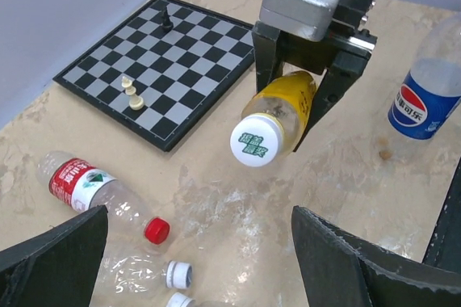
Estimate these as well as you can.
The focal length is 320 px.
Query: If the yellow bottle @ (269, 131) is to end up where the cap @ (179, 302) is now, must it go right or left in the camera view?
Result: Left
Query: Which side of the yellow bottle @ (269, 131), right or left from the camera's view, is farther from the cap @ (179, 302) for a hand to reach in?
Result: Right
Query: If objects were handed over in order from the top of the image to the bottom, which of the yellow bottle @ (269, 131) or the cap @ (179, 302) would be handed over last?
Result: The cap
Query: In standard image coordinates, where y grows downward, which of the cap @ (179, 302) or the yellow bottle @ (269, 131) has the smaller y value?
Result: The yellow bottle
